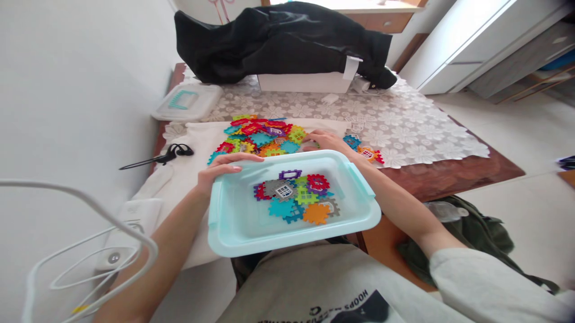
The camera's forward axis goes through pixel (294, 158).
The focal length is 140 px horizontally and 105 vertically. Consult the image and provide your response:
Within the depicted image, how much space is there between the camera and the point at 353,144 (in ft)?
1.404

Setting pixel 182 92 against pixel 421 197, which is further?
pixel 182 92

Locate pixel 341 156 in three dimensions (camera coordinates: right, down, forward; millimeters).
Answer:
(90, -6, 273)

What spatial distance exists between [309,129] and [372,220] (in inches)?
13.67

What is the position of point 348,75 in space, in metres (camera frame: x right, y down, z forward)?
(0.171, -0.352, 0.453)

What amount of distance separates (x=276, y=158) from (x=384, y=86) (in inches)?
25.93

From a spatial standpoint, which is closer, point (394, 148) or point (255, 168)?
point (255, 168)

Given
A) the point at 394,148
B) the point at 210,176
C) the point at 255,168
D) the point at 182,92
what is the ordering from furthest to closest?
the point at 182,92 > the point at 394,148 > the point at 255,168 > the point at 210,176

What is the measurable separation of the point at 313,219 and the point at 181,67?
95.8cm

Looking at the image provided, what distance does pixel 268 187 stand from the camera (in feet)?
1.091

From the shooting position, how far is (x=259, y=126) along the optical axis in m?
0.390

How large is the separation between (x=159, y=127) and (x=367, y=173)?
0.642 m

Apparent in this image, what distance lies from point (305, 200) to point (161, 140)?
0.482 meters

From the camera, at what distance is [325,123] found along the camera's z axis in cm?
46.7

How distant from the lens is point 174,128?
0.430 meters

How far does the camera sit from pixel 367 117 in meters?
0.507

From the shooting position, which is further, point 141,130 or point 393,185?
point 141,130

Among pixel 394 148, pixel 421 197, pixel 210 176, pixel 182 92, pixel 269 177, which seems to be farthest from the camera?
pixel 182 92

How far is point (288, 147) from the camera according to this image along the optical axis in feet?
1.331

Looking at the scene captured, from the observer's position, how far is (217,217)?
19.9cm

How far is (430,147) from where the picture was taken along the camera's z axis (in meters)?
0.451

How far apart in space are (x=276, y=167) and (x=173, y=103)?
1.633 ft

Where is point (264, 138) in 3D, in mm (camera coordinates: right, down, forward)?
(-84, -73, 389)
